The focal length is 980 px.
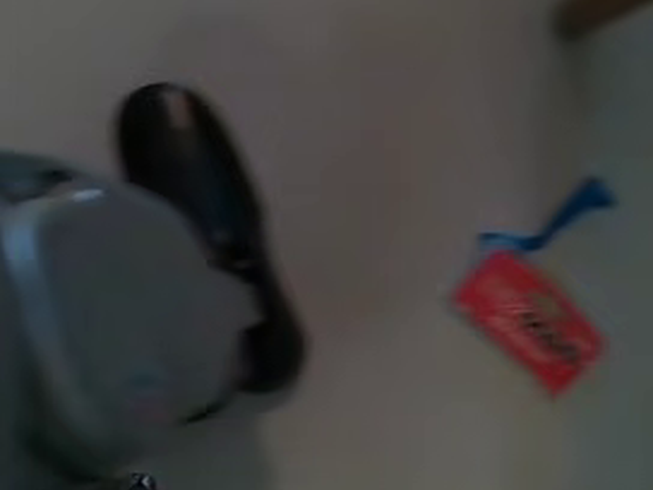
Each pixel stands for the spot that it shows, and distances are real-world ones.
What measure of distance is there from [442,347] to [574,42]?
0.20 meters

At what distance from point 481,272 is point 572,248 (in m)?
0.06

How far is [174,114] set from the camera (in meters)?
0.58

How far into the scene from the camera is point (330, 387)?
0.62 m

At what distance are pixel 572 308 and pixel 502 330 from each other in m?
0.05

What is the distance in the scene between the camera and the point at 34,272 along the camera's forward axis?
21.7cm

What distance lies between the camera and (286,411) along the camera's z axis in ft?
2.04

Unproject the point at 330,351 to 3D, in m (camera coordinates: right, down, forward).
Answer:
(0.003, 0.068, 0.615)

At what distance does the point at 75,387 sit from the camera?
22.2 centimetres

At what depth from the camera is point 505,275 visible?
610 mm

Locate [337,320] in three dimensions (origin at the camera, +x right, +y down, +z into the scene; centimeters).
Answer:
(0.7, 4.8, 61.2)

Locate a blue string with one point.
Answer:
[572,212]

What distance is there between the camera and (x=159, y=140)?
0.58 m

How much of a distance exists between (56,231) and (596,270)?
17.59 inches

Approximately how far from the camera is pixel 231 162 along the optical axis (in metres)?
0.59
